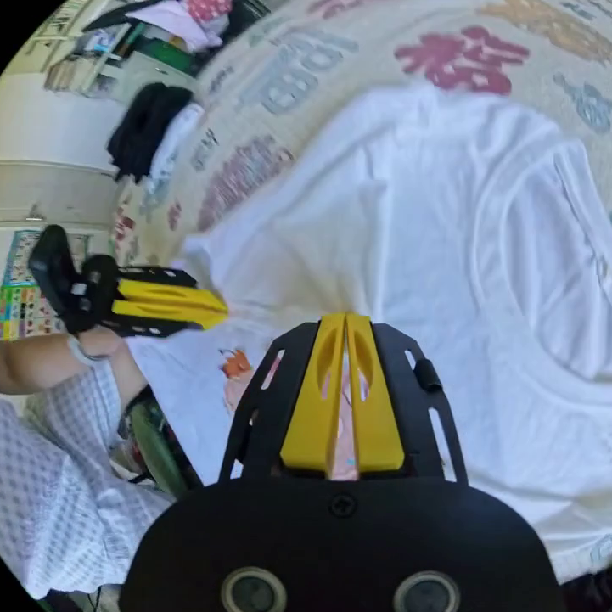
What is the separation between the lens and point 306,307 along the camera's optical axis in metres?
0.155

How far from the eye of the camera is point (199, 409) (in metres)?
0.234

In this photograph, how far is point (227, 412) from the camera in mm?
206

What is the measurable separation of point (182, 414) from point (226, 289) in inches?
6.95

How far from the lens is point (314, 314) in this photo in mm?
155

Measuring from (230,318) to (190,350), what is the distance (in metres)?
0.078

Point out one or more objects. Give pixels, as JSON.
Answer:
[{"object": "dark garment", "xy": [144, 125]}]

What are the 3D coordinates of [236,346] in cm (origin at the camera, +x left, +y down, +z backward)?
(5.9, 3.3, -19.4)

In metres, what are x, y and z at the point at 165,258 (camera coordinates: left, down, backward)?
(0.177, -0.060, -0.272)

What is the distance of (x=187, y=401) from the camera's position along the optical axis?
248 millimetres

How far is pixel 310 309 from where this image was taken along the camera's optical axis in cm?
15.4

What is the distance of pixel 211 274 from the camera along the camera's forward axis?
21.2 centimetres

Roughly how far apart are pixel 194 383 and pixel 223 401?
0.051 meters

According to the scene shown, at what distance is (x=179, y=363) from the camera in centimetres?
25.2
